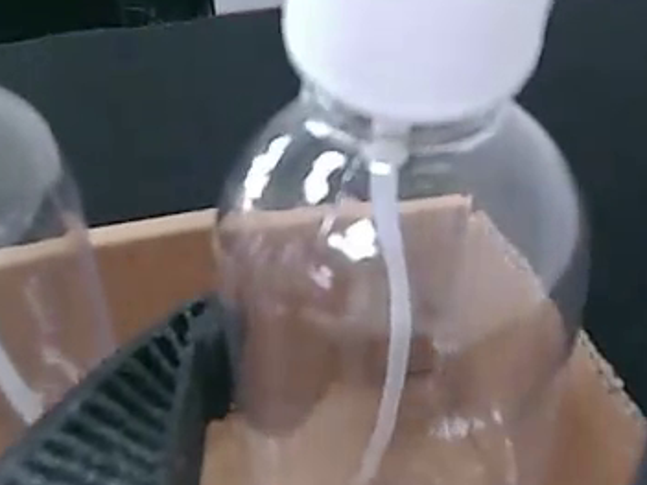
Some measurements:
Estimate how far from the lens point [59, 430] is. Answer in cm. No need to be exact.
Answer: approx. 10 centimeters
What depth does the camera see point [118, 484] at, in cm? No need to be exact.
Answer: approx. 9 centimeters
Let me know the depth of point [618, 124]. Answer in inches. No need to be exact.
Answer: approx. 10 inches
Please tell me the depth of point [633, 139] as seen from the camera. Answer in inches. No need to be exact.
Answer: approx. 9 inches
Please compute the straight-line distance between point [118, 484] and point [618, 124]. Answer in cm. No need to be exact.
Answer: approx. 20 centimeters
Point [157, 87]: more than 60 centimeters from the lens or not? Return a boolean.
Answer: false
